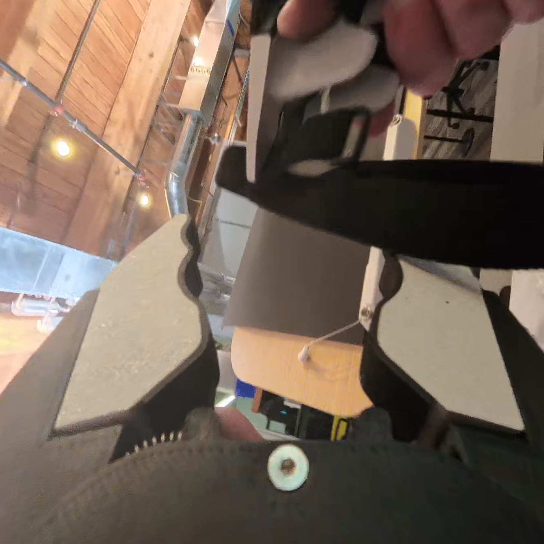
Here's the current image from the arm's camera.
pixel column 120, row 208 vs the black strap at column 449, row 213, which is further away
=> Pixel column 120, row 208, by depth.
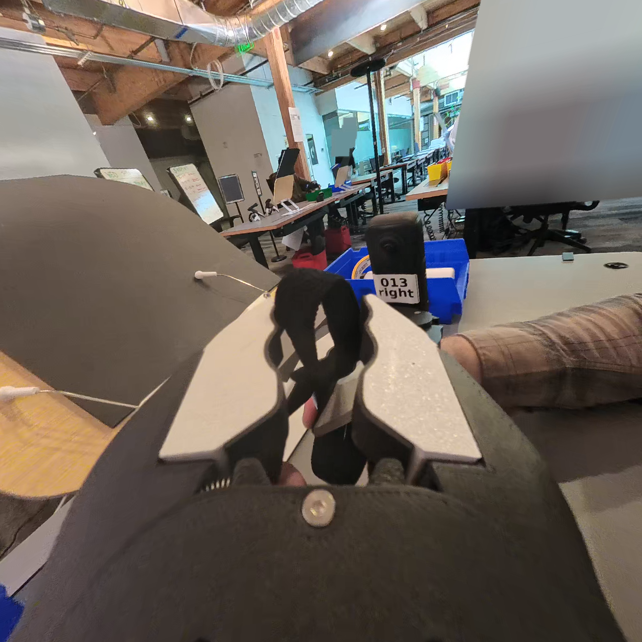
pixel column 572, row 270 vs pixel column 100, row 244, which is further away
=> Pixel column 572, row 270, by depth.
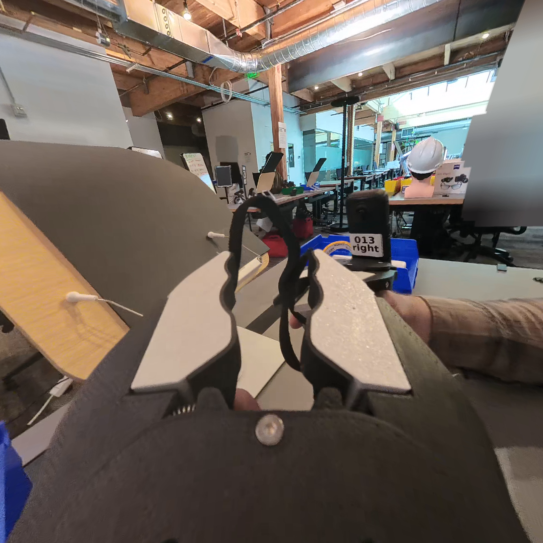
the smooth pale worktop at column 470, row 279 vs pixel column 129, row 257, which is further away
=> The smooth pale worktop at column 470, row 279, by depth.
